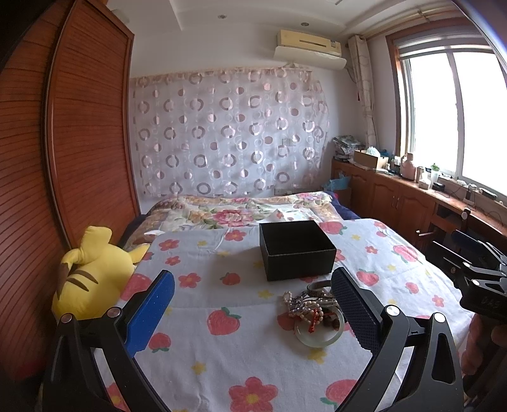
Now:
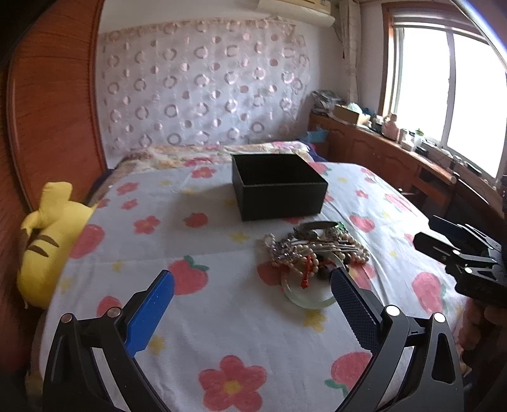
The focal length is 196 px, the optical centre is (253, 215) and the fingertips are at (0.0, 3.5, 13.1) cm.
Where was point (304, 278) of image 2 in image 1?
[311, 325]
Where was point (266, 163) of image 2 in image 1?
[288, 230]
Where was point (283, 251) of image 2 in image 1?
[297, 306]
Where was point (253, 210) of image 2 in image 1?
[277, 273]
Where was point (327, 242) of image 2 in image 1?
[331, 298]
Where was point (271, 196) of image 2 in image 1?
[290, 262]
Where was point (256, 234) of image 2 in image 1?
[278, 291]
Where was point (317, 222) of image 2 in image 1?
[327, 281]
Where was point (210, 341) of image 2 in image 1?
[239, 367]
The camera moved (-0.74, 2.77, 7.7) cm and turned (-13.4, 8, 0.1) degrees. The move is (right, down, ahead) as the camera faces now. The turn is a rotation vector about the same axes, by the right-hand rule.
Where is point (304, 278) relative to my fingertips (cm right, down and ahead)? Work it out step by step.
In image 1: (311, 325)
Lens distortion: too large to triangulate
Depth by eye ≈ 18.7 cm
Right of the camera ≈ 5.2 cm
Down from the camera ≈ 6.4 cm
Offset = (right, down, depth) - fingertips = (5.2, 6.4, 18.7) - (0.0, 3.5, 13.1) = (5.2, 2.9, 5.6) cm
Between the fingers? no
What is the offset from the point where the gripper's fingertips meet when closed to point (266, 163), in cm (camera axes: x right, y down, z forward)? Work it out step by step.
In image 1: (288, 230)
Lens distortion: too large to triangulate
Depth by eye ≈ 35.8 cm
Right of the camera ≈ 2.5 cm
Down from the camera ≈ -9.8 cm
Offset = (right, down, depth) - fingertips = (2.5, -9.8, 35.8) - (0.0, 3.5, 13.1) = (2.5, -13.3, 22.7) cm
Between the fingers? no
